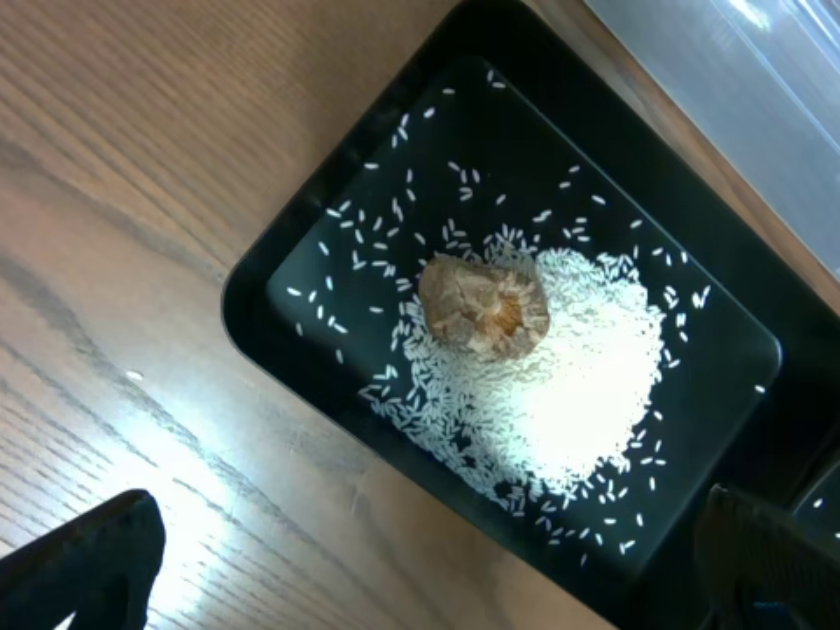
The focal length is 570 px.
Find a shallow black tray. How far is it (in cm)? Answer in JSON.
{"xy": [550, 123], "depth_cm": 28.2}
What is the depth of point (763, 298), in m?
0.30
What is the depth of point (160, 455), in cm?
25.2
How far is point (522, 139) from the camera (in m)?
0.28
